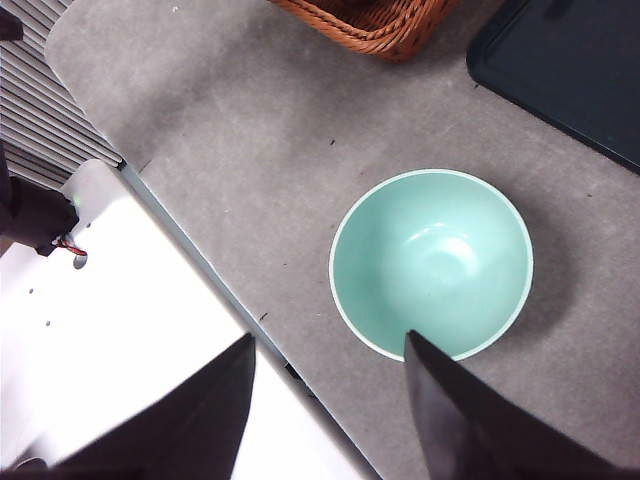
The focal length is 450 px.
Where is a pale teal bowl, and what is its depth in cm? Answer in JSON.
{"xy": [432, 259], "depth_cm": 32.1}
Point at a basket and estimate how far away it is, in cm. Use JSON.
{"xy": [387, 29], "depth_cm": 31.9}
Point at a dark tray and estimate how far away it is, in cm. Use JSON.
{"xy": [561, 57], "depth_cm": 32.6}
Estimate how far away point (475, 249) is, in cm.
31.2
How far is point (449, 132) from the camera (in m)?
0.346
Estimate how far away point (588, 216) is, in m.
0.291
